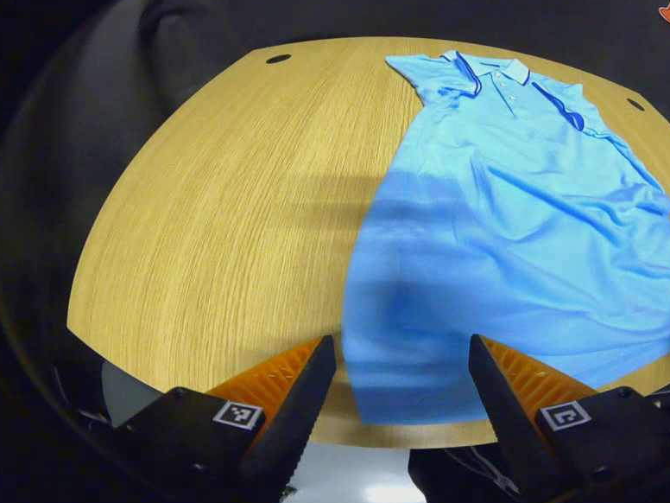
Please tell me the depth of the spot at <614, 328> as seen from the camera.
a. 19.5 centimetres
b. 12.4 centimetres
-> b
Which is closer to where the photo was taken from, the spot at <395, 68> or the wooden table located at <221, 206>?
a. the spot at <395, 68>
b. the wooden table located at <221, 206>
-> b
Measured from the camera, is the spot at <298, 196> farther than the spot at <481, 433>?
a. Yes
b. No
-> a
